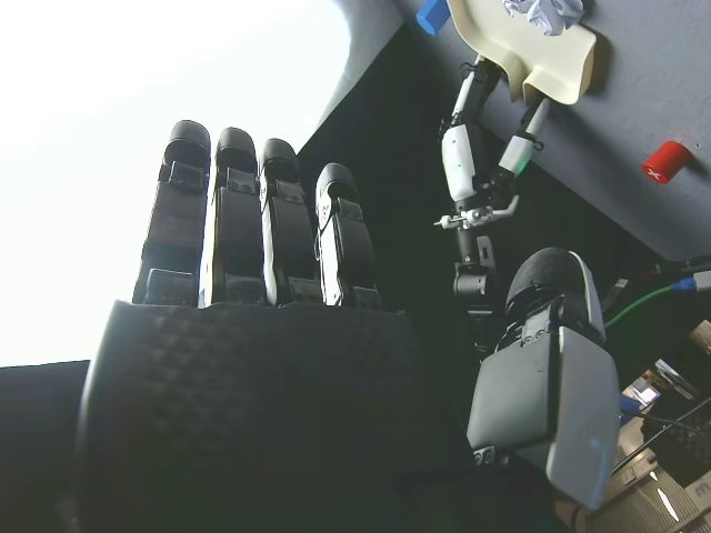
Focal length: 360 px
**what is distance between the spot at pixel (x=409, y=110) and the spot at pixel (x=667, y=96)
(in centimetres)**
54.5cm.

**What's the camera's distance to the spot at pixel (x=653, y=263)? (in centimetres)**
70.1cm.

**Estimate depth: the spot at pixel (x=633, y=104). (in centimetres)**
34.8cm.

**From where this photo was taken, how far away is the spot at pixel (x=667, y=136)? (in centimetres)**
34.6cm.

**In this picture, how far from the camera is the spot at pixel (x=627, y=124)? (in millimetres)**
386mm.

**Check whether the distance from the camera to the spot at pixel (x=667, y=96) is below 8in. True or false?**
False.

